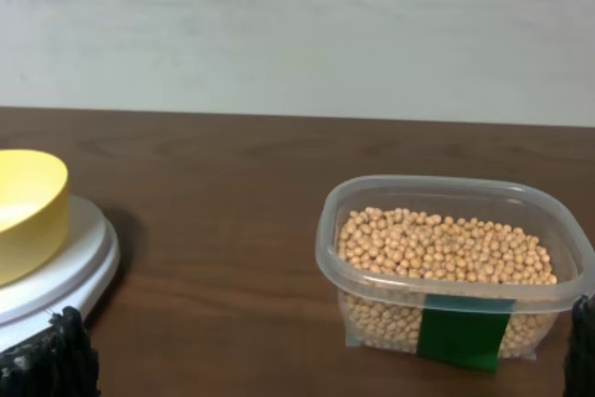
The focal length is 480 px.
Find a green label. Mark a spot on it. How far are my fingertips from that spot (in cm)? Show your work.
Where the fingertips would meet: at (319, 364), depth ≈ 9.5 cm
Green label: at (460, 333), depth ≈ 27.0 cm
Ahead = object depth − fingertip depth = 27.0 − 9.5 = 17.5 cm
Right of the fingertips ≈ 8.0 cm
Down from the fingertips ≈ 4.7 cm
Straight-line distance = √(ahead² + right² + down²) = √(17.5² + 8.0² + 4.7²) = 19.8 cm
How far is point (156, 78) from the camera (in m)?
0.610
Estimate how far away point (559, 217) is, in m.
0.309
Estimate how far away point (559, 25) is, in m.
0.525
